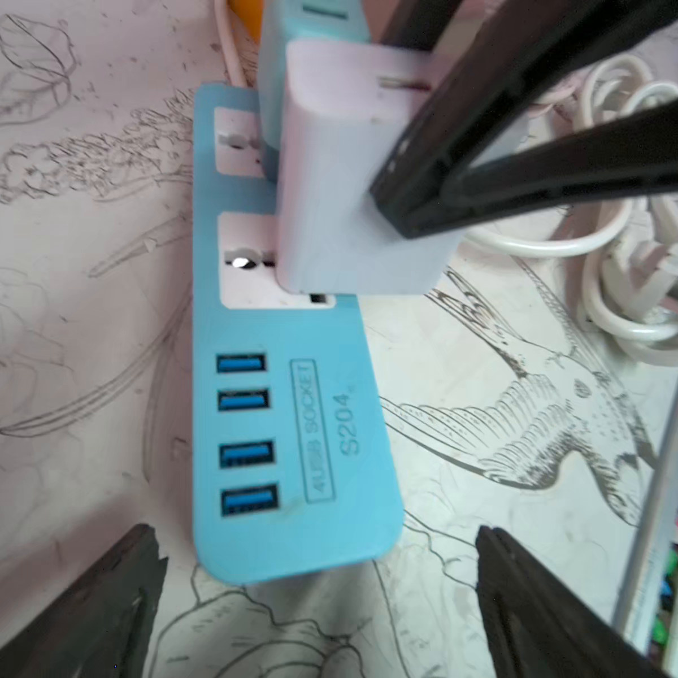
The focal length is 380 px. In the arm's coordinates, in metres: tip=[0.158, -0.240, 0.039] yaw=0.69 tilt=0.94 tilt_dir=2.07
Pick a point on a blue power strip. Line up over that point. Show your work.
Blue power strip: at (295, 488)
Where the gripper would land: (322, 546)
Offset right in the image ≈ -0.008 m
Offset up in the image ≈ 0.012 m
Image right, in the arm's axes = (cos(yaw), sin(yaw)) = (cos(0.69), sin(0.69)) = (0.771, 0.637)
Image up, in the arm's axes = (-sin(yaw), cos(yaw)) = (-0.637, 0.771)
Move = offset right × image right + offset up × image up = -0.008 × (0.771, 0.637) + 0.012 × (-0.637, 0.771) = (-0.014, 0.004) m
Target = tip + move = (0.158, -0.240) + (-0.014, 0.004) = (0.144, -0.236) m
Distance to move = √((-0.014)² + 0.004²) = 0.015 m
Lined up before moving (within 0.02 m)? 0.015 < 0.02, so yes
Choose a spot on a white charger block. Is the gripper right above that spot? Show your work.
White charger block: at (359, 90)
Where the gripper would land: (322, 546)
Offset right in the image ≈ -0.005 m, ignoring height (the point only appears right of the landing spot because of the viewpoint)
Offset up in the image ≈ 0.082 m
Image right, in the arm's axes = (cos(yaw), sin(yaw)) = (cos(0.69), sin(0.69)) = (0.771, 0.637)
Image up, in the arm's axes = (-sin(yaw), cos(yaw)) = (-0.637, 0.771)
Move = offset right × image right + offset up × image up = -0.005 × (0.771, 0.637) + 0.082 × (-0.637, 0.771) = (-0.056, 0.060) m
Target = tip + move = (0.158, -0.240) + (-0.056, 0.060) = (0.102, -0.180) m
Distance to move = √((-0.056)² + 0.060²) = 0.082 m
Lined up (within 0.02 m)? 0.082 ≥ 0.02, so no
